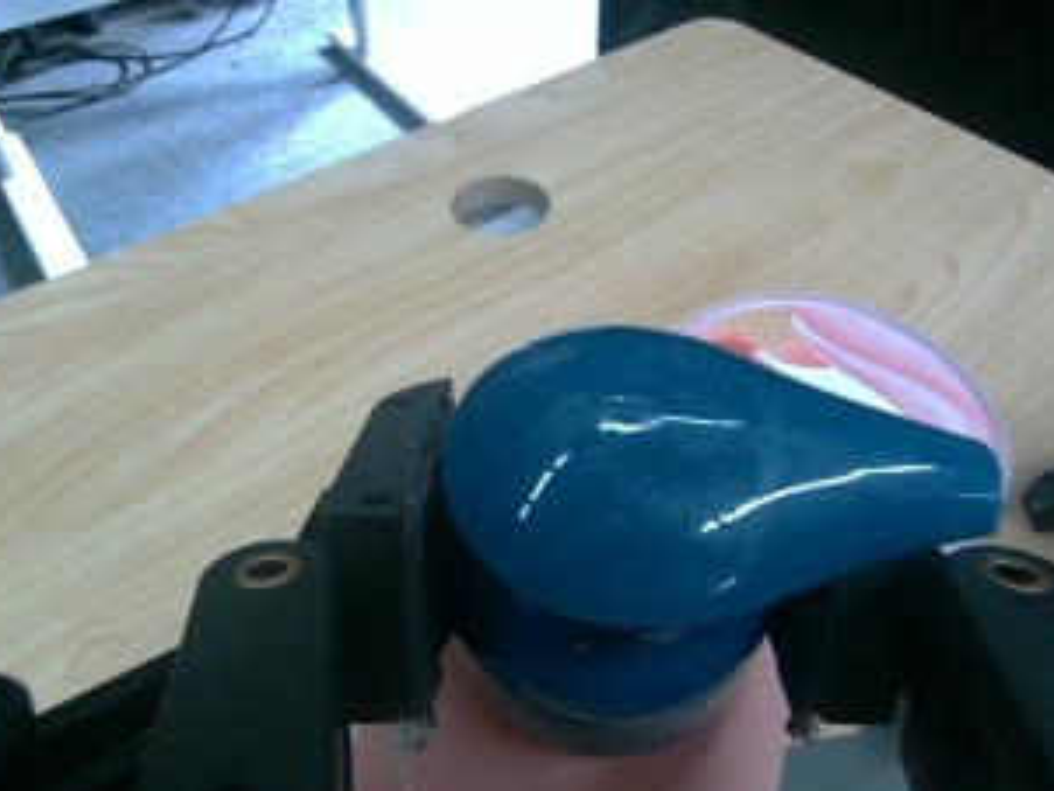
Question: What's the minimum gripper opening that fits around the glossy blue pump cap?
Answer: About 2.8 centimetres

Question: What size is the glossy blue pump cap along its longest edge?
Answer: About 5.5 centimetres

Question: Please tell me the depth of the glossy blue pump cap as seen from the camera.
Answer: About 7.2 centimetres

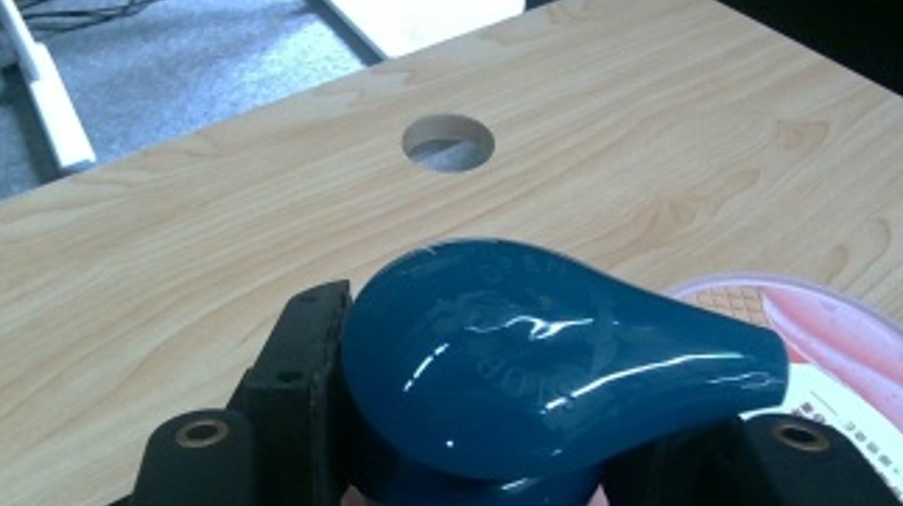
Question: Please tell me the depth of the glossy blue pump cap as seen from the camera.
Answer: About 7.2 centimetres

